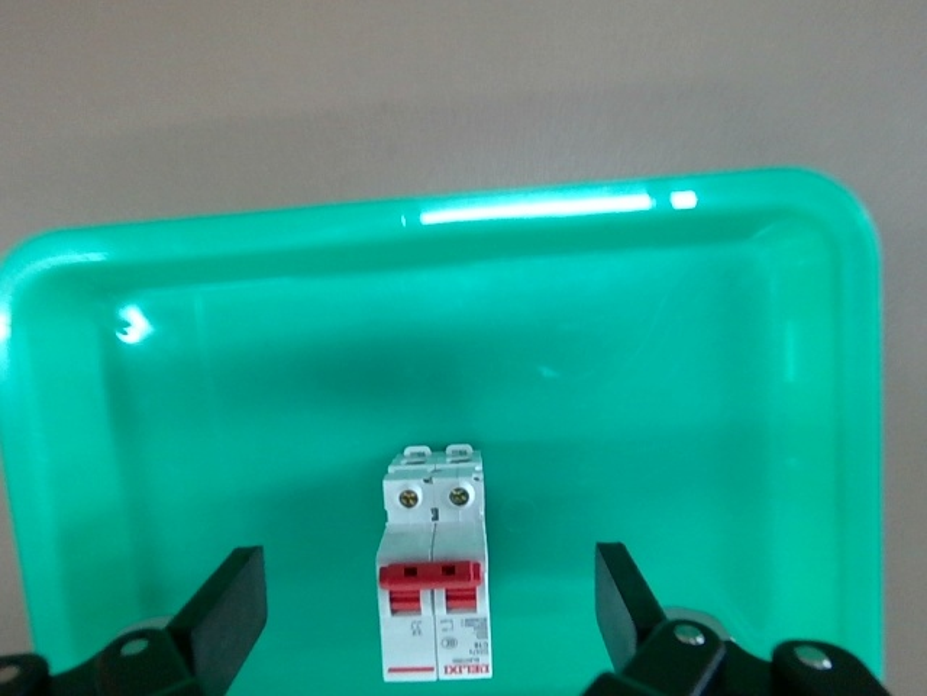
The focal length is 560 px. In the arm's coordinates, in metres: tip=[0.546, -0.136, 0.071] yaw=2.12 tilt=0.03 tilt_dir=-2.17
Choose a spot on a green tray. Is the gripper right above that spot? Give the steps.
Green tray: at (652, 364)
Spot straight below the gripper: (438, 501)
Gap right in the image ≈ 0.089 m
Gap up in the image ≈ 0.045 m
Image right, in the arm's axes = (cos(yaw), sin(yaw)) = (cos(2.12), sin(2.12)) = (-0.522, 0.853)
Image up, in the arm's axes = (-sin(yaw), cos(yaw)) = (-0.853, -0.522)
Move = gap right × image right + gap up × image up = 0.089 × (-0.522, 0.853) + 0.045 × (-0.853, -0.522) = (-0.085, 0.052) m
New position = tip + move = (0.546, -0.136) + (-0.085, 0.052) = (0.461, -0.084) m
Distance to move = √((-0.085)² + 0.052²) = 0.100 m
Lined up (within 0.02 m)? 0.100 ≥ 0.02, so no
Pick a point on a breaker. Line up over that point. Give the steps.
Breaker: at (433, 582)
Spot straight below the gripper: (438, 501)
Gap right in the image ≈ 0.000 m
Gap up in the image ≈ -0.016 m
Image right, in the arm's axes = (cos(yaw), sin(yaw)) = (cos(2.12), sin(2.12)) = (-0.522, 0.853)
Image up, in the arm's axes = (-sin(yaw), cos(yaw)) = (-0.853, -0.522)
Move = gap right × image right + gap up × image up = 0.000 × (-0.522, 0.853) + (-0.016) × (-0.853, -0.522) = (0.014, 0.008) m
New position = tip + move = (0.546, -0.136) + (0.014, 0.008) = (0.560, -0.128) m
Distance to move = √(0.014² + 0.008²) = 0.016 m
Lined up already (within 0.02 m)? 0.016 < 0.02, so yes
